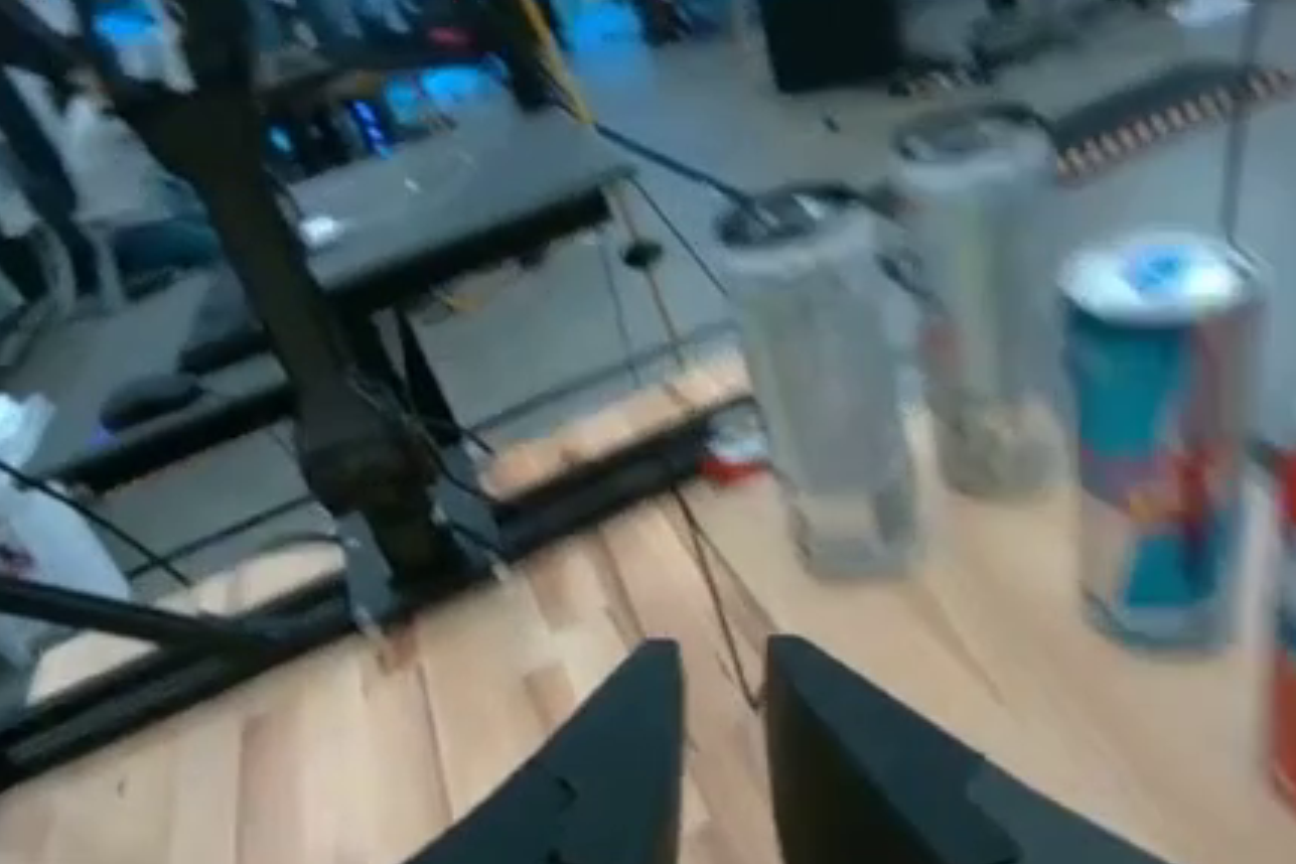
1. width of the silver can at (x=799, y=237) (centimetres)? Roughly is fine. Return JSON.
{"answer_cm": 5}
2. Find the distance between the blue can at (x=1161, y=288) and the camera. Measure in centimetres. Roughly is fine. Return JSON.
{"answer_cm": 28}
3. Please, the length of the silver can at (x=799, y=237) (centimetres)? Roughly is fine. Return JSON.
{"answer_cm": 16}
